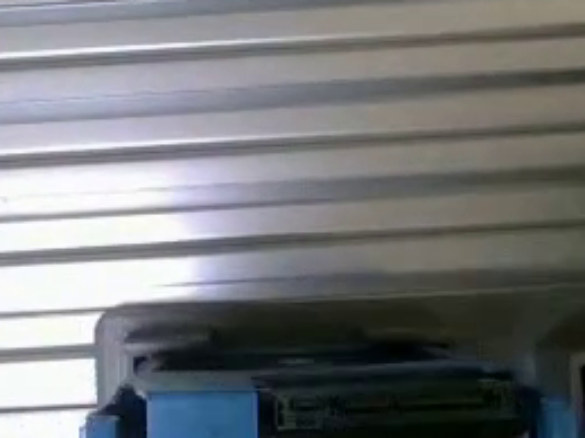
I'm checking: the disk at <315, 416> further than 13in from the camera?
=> No
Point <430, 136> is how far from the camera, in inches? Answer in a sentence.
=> In camera coordinates, point <430, 136> has a depth of 14.6in.
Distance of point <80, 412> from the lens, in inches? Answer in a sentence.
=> Point <80, 412> sits 14.0in from the camera.
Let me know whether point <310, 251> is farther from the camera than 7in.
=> Yes
